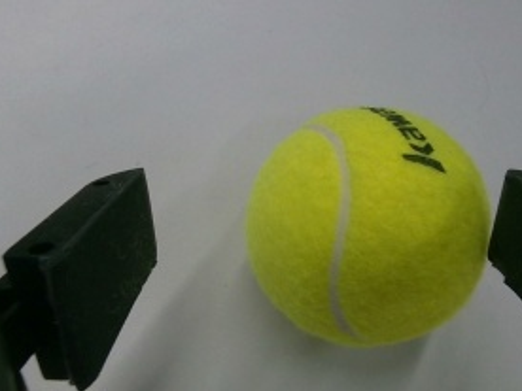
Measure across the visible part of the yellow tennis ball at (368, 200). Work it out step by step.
True size ≈ 5.9 cm
Edges: (368, 108), (368, 346)
Size in pixels = 346 − 108 = 238 px
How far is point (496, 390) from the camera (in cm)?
13.8
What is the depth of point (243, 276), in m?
0.140
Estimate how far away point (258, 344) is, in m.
0.130
